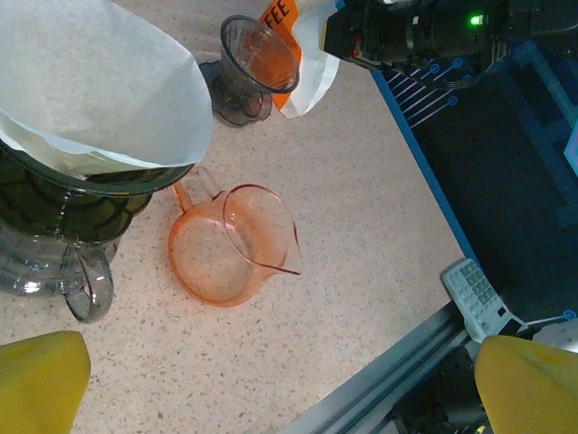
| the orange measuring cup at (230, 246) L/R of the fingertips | Left |
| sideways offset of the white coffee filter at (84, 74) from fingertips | 106 mm to the left |
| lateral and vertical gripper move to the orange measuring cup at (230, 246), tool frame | 52 mm to the left, then 144 mm down |
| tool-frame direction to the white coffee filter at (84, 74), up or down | Up |
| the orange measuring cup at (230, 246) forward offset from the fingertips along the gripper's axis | 275 mm |
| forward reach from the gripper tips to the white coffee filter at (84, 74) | 150 mm |
